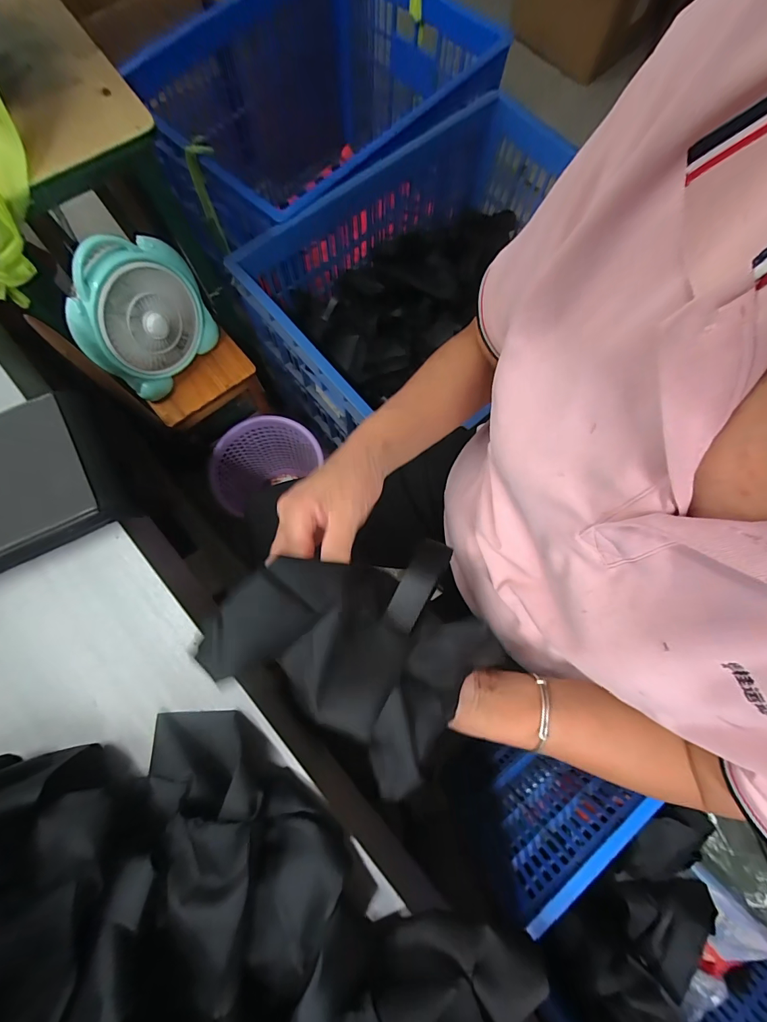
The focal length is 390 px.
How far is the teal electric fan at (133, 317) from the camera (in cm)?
71.8
